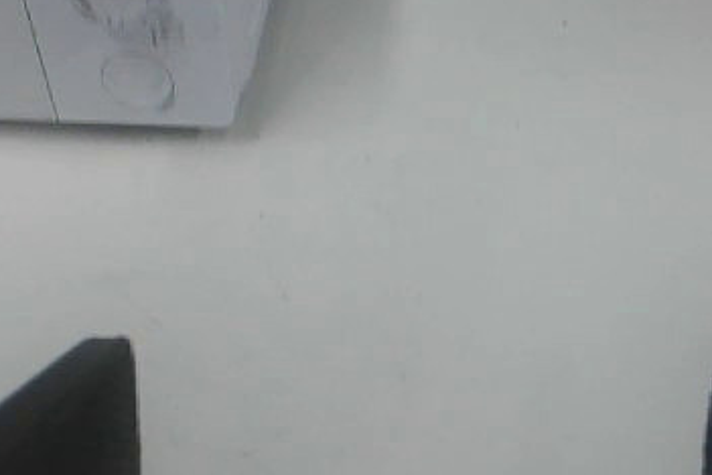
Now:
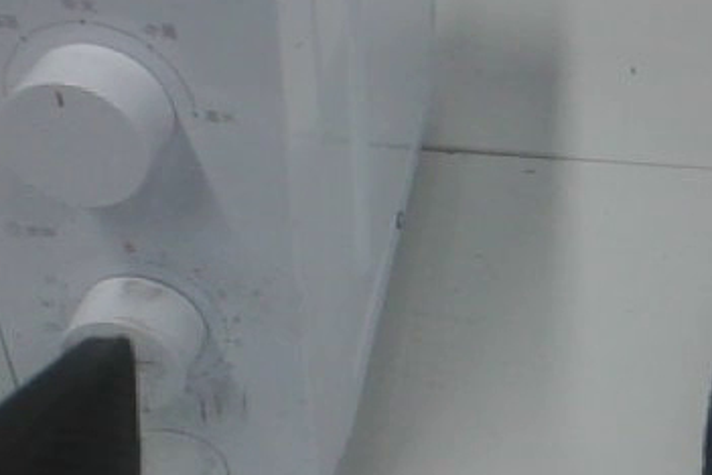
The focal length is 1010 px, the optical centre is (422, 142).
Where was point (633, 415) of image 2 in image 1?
[442, 69]
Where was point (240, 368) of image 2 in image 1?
[176, 3]
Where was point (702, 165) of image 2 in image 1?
out of view
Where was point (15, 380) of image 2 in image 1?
[27, 23]
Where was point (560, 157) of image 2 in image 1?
out of view
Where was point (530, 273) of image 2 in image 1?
out of view
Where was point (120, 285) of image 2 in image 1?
out of view
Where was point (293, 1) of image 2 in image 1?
out of view
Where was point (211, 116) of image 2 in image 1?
out of view
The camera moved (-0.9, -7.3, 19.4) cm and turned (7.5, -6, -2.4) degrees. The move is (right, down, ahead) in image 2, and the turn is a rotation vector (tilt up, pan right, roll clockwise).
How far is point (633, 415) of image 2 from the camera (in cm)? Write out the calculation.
Match in image 1: (442, 69)
Lens distortion: small
Corrected for the turn = (442, 69) rotated by (-7.5, 6, 2.4) degrees = (549, 205)
Disparity in y = 205 - 415 = -210 px
Pixels from centre = 205 - 142 = 63 px
Depth = (focal length * move down - pixels from centre * move ahead) / disparity = (1010 * (-7.3) - 63 * 19.4) / (-210) = (-7373 - 1222.2) / (-210) = -8595.2 / (-210) = 40.9 cm
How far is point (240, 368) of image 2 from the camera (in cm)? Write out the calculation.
Match in image 1: (176, 3)
Lens distortion: small
Corrected for the turn = (176, 3) rotated by (-7.5, 6, 2.4) degrees = (291, 130)
Disparity in y = 130 - 368 = -238 px
Pixels from centre = 130 - 142 = -12 px
Depth = (focal length * move down - pixels from centre * move ahead) / disparity = (1010 * (-7.3) - (-12) * 19.4) / (-238) = (-7373 - (-232.8)) / (-238) = -7140.2 / (-238) = 30.0 cm
